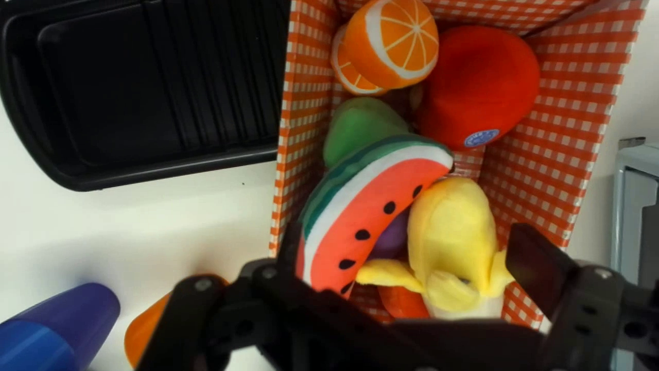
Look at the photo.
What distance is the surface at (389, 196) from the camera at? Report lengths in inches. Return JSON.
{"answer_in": 8.6}
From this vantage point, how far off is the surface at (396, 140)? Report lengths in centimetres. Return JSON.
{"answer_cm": 21.9}
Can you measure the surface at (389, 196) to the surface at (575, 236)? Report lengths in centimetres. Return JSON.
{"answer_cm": 21.5}
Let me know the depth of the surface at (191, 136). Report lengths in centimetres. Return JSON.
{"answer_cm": 33.1}
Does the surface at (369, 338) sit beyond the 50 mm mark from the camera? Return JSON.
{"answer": true}
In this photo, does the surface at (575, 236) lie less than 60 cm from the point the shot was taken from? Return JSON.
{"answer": true}
